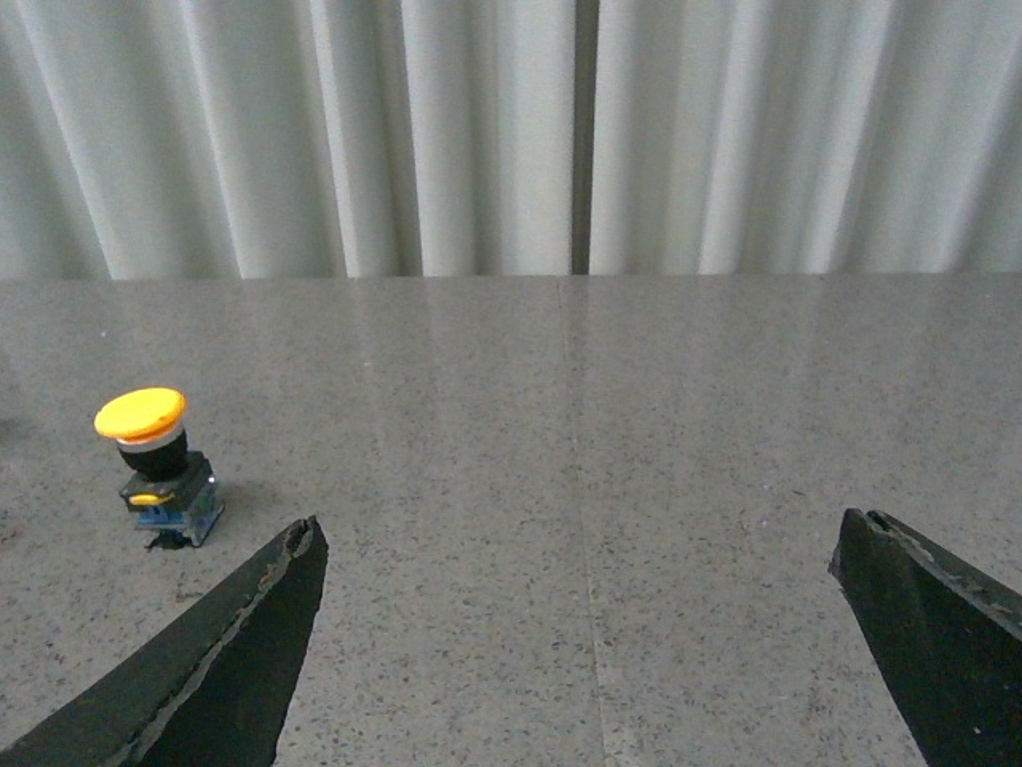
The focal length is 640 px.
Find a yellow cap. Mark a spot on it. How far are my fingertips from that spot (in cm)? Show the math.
Where the fingertips would meet: pixel (561, 534), depth ≈ 10.0 cm
Yellow cap: pixel (144, 414), depth ≈ 29.2 cm
Ahead = object depth - fingertip depth = 29.2 - 10.0 = 19.2 cm
Right of the fingertips ≈ -17.8 cm
Down from the fingertips ≈ -1.2 cm
Total distance = √(ahead² + right² + down²) = √(19.2² + (-17.8)² + (-1.2)²) = 26.2 cm
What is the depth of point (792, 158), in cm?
63.3
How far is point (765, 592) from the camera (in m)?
0.297
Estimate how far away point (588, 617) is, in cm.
28.6
